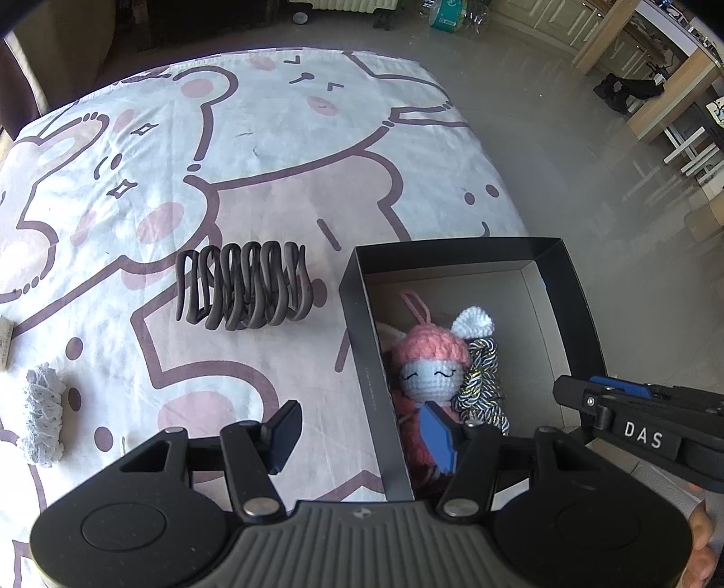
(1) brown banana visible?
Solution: no
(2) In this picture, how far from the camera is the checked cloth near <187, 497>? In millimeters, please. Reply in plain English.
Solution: This image doesn't seem to have a checked cloth in it.
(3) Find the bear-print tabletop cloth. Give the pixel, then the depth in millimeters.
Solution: <281, 149>, 312 millimetres
